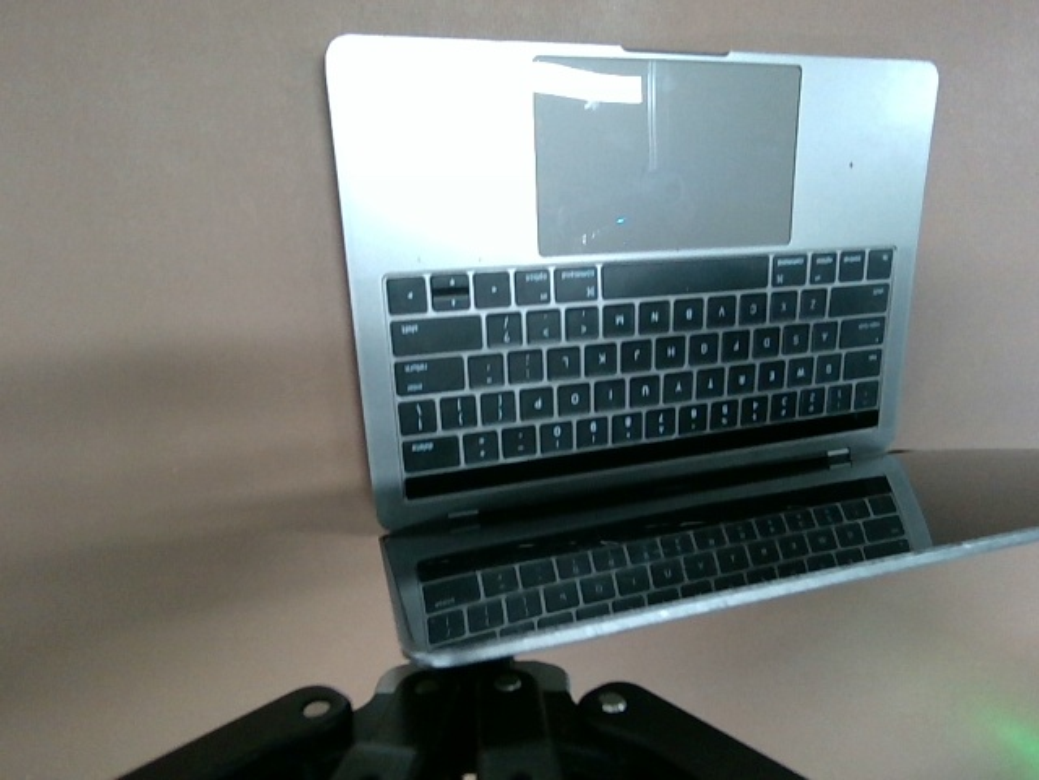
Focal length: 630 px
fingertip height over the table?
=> 14.2 cm
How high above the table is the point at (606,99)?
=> 0.0 cm
